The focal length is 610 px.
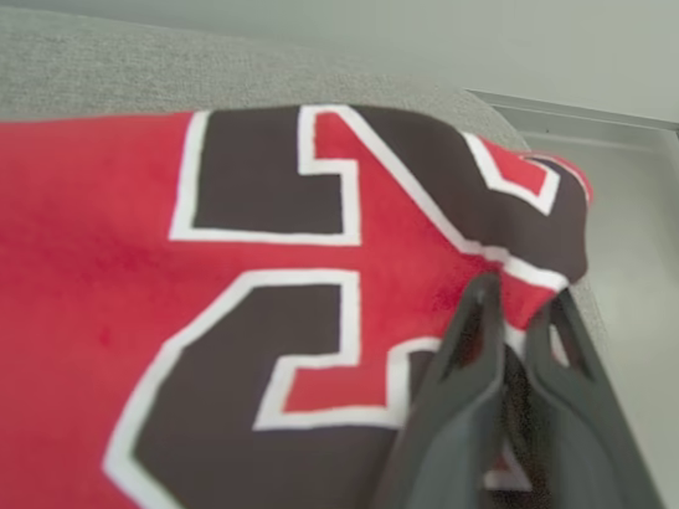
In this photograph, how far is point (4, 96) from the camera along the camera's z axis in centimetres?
23.3

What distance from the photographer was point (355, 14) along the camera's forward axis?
1.994 ft

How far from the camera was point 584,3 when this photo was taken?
1.874 ft

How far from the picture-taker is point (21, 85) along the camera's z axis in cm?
23.8
